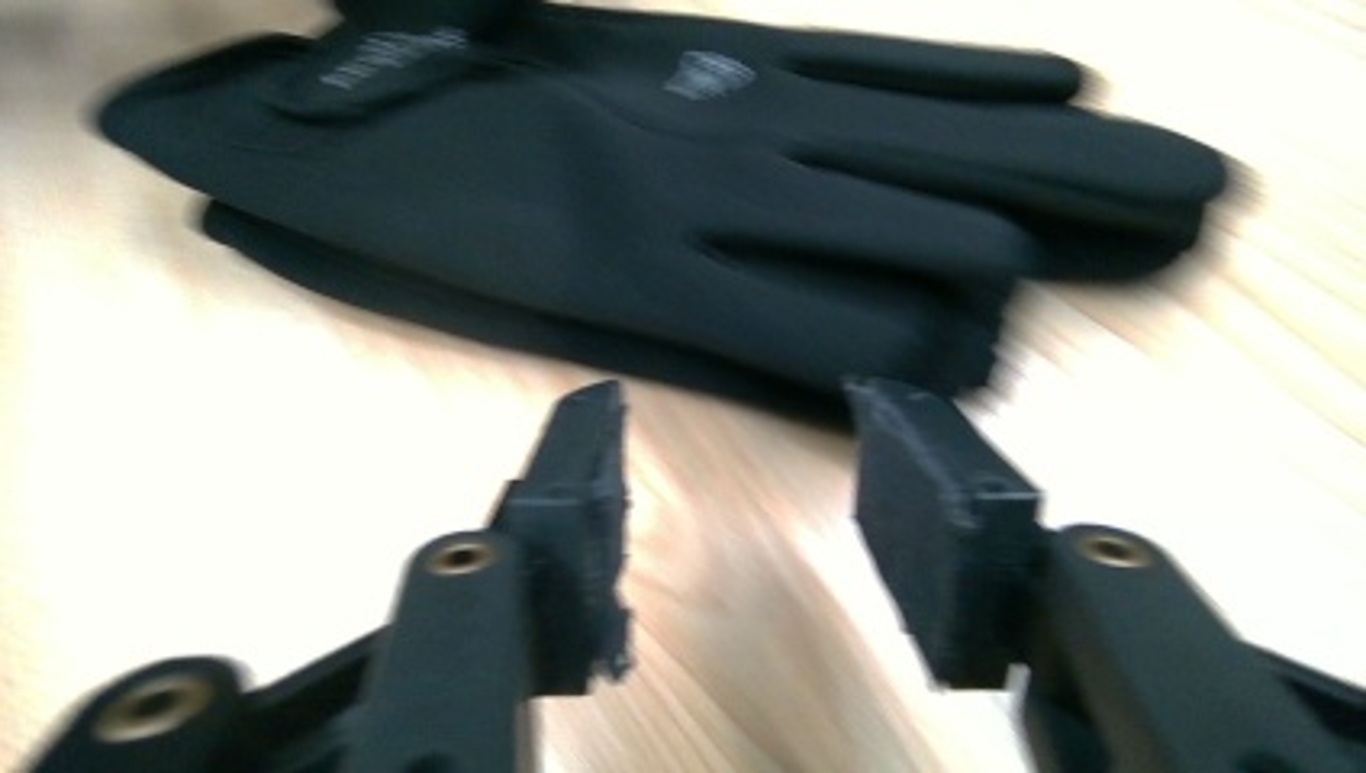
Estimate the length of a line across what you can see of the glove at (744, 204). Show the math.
Actual size ≈ 25.8 cm
Edge pixels: (112, 137), (1182, 251)
Apparent size = √((1182 − 112)² + (251 − 137)²) = 1076 px
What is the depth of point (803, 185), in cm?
14.1
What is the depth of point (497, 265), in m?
0.15
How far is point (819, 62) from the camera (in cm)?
16.7
